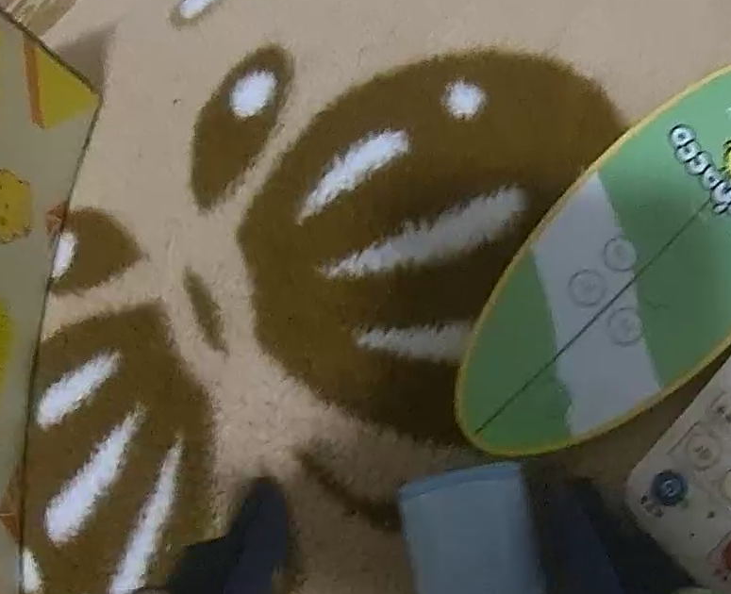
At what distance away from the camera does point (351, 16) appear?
185 mm

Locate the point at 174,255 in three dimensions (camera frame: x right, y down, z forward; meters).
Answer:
(-0.060, -0.013, 0.177)

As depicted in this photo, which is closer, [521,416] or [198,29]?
[521,416]

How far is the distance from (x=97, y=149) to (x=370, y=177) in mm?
121

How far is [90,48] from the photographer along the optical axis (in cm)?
24.3

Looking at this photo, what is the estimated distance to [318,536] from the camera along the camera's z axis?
140mm

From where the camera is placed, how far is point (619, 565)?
2.96 inches

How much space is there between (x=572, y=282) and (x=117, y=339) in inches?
5.42

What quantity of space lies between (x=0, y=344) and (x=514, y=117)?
0.180m

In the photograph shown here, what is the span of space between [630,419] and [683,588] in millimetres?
57

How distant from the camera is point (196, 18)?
216 mm

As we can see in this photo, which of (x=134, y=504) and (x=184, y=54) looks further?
(x=184, y=54)

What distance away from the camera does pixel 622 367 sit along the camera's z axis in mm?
124

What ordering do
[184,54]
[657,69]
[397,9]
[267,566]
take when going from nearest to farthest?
[267,566], [657,69], [397,9], [184,54]

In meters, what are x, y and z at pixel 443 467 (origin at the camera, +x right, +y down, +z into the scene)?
(0.018, 0.041, 0.135)

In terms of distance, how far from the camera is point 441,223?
151 mm

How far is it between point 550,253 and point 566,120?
4.2 centimetres

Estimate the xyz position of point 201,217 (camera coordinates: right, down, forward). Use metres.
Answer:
(-0.052, -0.025, 0.177)

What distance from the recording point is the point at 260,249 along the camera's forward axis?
0.167 meters

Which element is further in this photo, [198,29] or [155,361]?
[198,29]

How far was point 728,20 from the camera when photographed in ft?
0.481

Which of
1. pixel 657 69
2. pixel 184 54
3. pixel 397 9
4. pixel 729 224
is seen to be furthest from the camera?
pixel 184 54

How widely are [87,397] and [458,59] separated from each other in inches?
6.24
